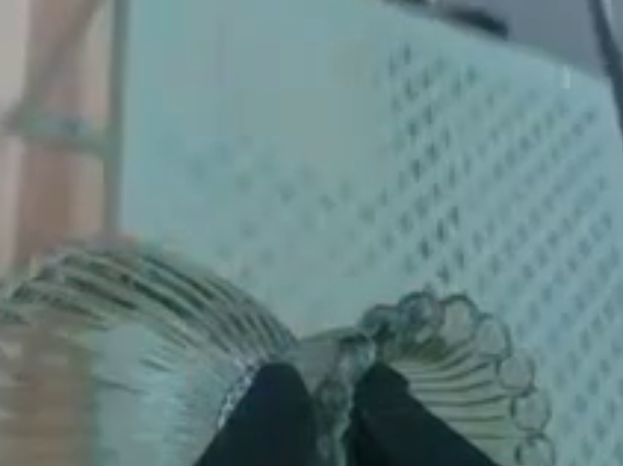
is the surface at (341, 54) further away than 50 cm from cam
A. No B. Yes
A
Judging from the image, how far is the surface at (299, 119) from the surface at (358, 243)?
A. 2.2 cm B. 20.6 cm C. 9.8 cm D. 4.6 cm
D
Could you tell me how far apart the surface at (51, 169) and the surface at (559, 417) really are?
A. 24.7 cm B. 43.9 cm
A
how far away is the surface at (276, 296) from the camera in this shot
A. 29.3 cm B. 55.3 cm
A
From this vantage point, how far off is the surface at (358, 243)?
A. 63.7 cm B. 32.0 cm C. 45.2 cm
B
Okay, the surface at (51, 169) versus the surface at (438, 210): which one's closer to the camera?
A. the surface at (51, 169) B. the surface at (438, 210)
B
